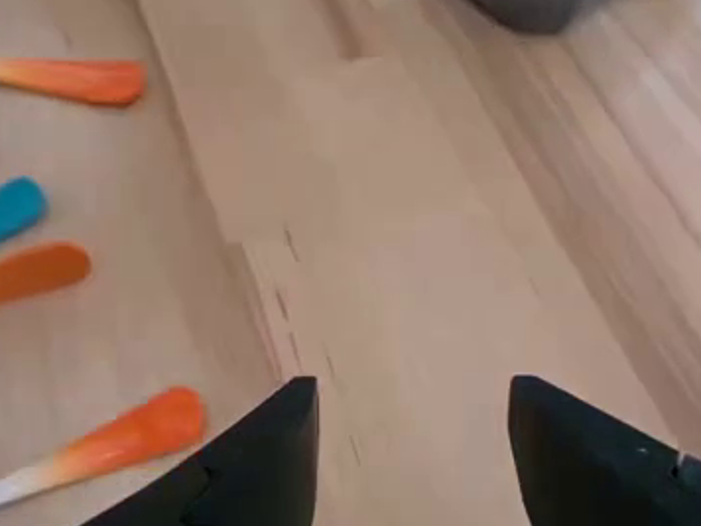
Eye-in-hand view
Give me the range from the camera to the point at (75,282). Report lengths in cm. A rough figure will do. Roughly 21 centimeters.
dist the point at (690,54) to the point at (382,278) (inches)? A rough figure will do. Roughly 7 inches.
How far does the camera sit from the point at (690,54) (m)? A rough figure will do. Roughly 0.28 meters.
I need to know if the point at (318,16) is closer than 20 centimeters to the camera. No.
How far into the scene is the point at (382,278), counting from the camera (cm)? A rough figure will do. Roughly 22 centimeters.
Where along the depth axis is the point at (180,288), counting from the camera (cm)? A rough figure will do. Roughly 21 centimeters.
